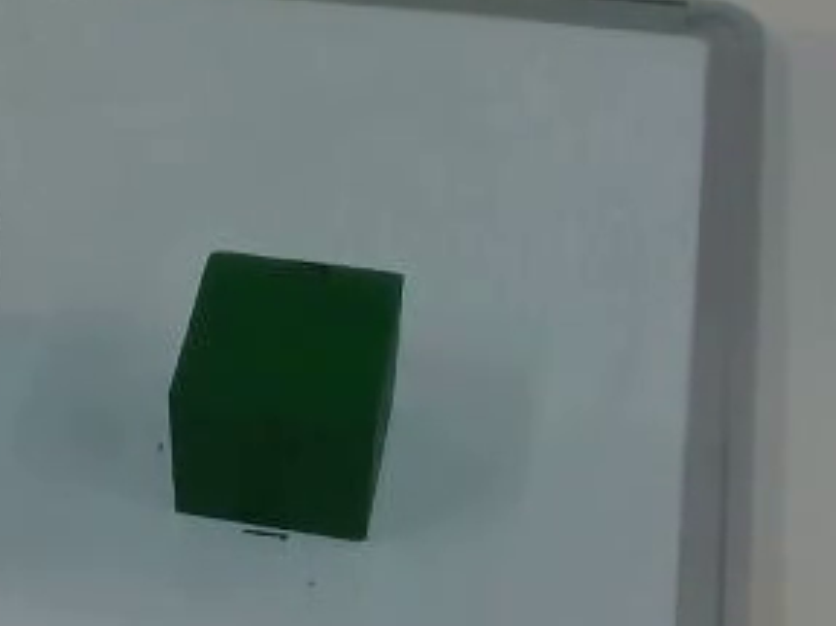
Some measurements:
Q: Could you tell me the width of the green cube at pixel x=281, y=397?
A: The real-world width of the green cube at pixel x=281, y=397 is close to 5.0 cm.
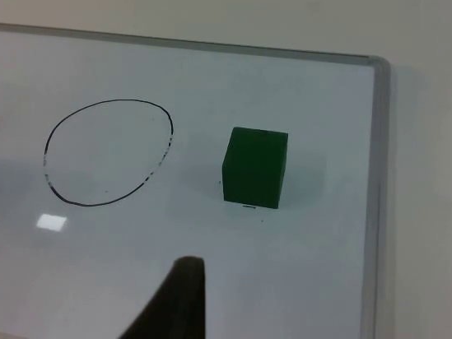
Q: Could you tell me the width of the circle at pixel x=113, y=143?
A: The real-world width of the circle at pixel x=113, y=143 is close to 13.1 cm.
